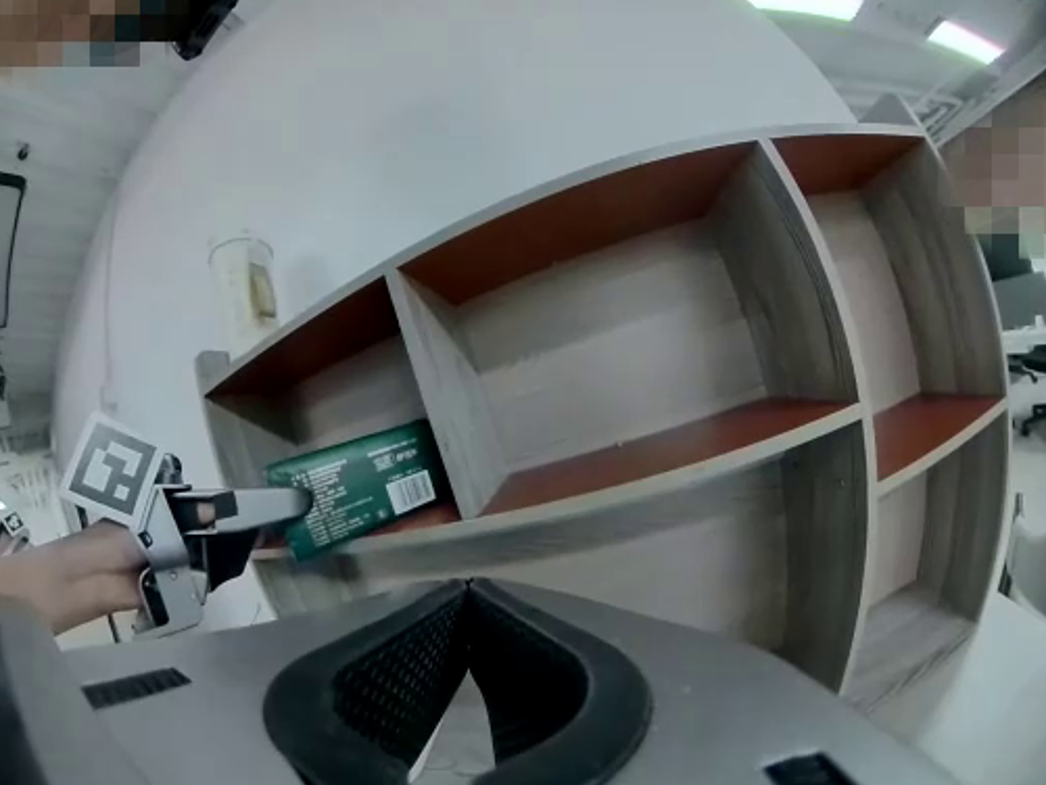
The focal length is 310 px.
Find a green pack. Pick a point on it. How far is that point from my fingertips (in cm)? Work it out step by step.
Where the fingertips would meet: pixel (463, 564), depth ≈ 10.7 cm
Green pack: pixel (372, 481), depth ≈ 27.4 cm
Ahead = object depth - fingertip depth = 27.4 - 10.7 = 16.7 cm
Right of the fingertips ≈ -9.3 cm
Down from the fingertips ≈ 0.6 cm
Straight-line distance = sqrt(ahead^2 + right^2 + down^2) = sqrt(16.7^2 + (-9.3)^2 + 0.6^2) = 19.1 cm
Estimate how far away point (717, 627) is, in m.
0.293
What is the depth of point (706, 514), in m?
0.290
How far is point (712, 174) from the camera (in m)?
0.186
